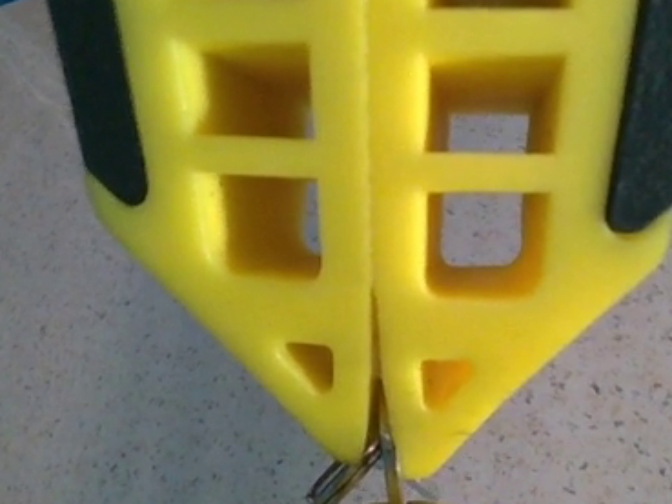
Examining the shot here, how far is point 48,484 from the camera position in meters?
0.38

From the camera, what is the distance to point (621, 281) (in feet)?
0.19

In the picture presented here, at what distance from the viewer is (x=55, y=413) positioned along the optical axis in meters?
0.41

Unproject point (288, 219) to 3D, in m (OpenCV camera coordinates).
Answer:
(-0.005, -0.003, 0.072)

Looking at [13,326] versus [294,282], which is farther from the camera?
[13,326]

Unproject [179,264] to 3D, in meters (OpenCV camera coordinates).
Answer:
(-0.014, 0.001, 0.065)

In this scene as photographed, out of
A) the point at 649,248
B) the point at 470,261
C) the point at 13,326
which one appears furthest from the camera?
the point at 13,326

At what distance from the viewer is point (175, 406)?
376 mm

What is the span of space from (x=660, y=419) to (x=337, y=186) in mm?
263

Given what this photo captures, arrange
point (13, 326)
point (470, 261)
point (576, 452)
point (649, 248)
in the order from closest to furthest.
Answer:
point (649, 248), point (576, 452), point (470, 261), point (13, 326)

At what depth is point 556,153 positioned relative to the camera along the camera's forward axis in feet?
0.18

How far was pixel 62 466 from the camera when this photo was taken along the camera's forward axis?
385 mm

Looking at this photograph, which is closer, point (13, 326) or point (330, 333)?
point (330, 333)

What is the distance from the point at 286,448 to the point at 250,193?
287mm

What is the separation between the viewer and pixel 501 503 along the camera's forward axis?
282 millimetres

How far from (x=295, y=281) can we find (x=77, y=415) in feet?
1.23

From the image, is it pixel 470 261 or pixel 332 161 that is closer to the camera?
pixel 332 161

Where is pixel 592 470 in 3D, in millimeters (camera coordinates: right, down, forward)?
(104, 88, 274)

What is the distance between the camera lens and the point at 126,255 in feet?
1.50

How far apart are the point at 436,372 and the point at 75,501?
0.35 m

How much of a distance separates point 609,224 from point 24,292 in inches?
18.86

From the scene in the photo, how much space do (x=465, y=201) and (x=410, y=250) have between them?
1.053ft

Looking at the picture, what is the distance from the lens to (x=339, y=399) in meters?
0.07
